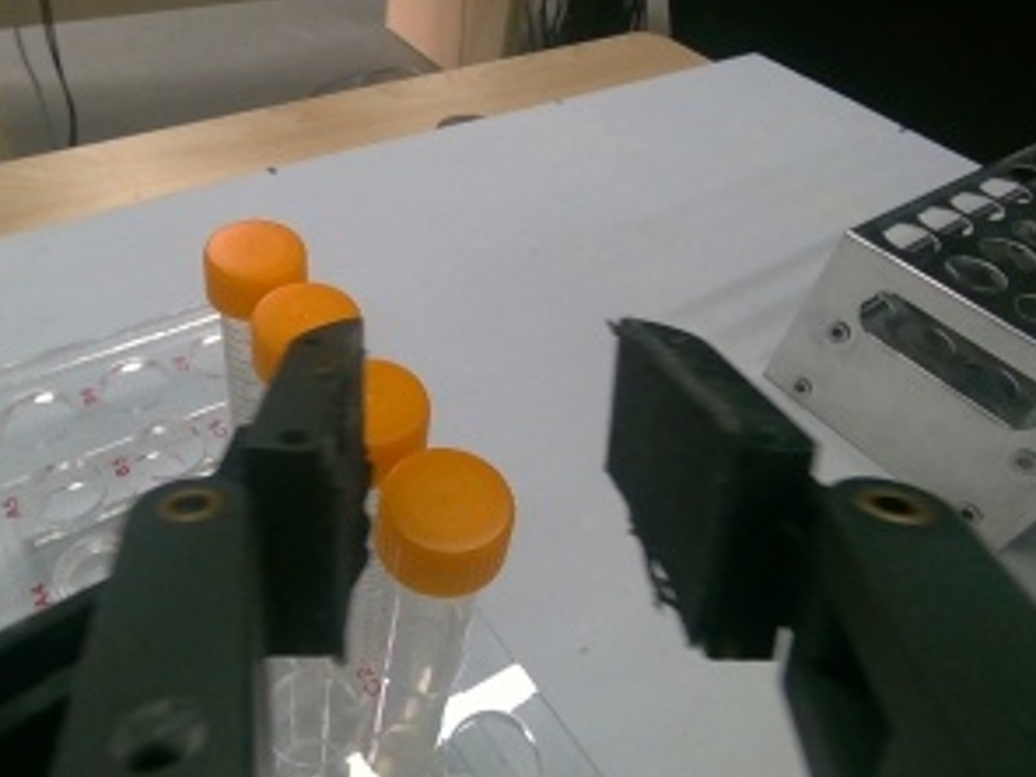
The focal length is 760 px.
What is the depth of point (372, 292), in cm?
33.6
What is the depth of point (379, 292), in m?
0.337
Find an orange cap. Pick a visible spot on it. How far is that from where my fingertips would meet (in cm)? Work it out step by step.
Where the fingertips would meet: at (480, 384), depth ≈ 11.2 cm
Orange cap: at (446, 519), depth ≈ 11.2 cm
Forward = object depth - fingertip depth = 11.2 - 11.2 = 0.0 cm
Right of the fingertips ≈ -0.5 cm
Down from the fingertips ≈ 2.0 cm
Total distance = √(forward² + right² + down²) = √(0.0² + (-0.5)² + 2.0²) = 2.1 cm
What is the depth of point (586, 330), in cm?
33.1
